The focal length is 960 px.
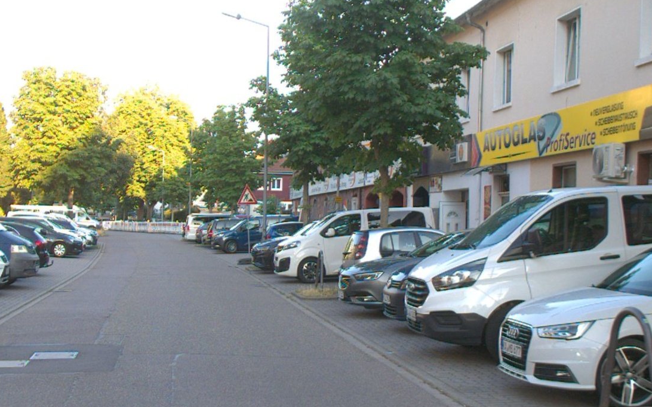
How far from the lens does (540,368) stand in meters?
8.88

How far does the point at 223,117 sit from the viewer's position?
59408 millimetres

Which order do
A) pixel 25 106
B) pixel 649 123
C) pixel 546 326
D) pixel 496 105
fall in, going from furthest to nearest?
pixel 25 106 → pixel 496 105 → pixel 649 123 → pixel 546 326

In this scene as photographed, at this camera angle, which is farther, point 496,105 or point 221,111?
point 221,111

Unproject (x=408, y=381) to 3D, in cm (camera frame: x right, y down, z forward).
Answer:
(88, 181, 1038)

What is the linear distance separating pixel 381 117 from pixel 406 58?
1.27 meters

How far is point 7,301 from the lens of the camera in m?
19.5

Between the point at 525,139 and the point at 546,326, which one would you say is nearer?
the point at 546,326

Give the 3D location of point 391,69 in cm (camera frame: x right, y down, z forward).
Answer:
(140, -277, 2107)

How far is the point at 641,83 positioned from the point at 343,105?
6.42 m

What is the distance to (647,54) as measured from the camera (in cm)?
2050

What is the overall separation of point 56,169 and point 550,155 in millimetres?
32536

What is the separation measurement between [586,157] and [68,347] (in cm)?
1449

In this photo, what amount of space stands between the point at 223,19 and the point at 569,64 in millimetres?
13839

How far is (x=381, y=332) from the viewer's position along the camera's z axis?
49.1 ft

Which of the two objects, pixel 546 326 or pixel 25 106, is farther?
pixel 25 106

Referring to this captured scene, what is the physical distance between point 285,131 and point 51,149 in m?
22.2

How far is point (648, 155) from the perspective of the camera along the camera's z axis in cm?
2036

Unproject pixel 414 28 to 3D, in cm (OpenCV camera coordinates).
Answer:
(189, -358, 2099)

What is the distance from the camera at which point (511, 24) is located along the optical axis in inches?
1107

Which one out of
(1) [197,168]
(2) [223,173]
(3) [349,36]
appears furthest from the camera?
(1) [197,168]

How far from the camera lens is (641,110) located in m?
20.0

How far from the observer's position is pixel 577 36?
951 inches
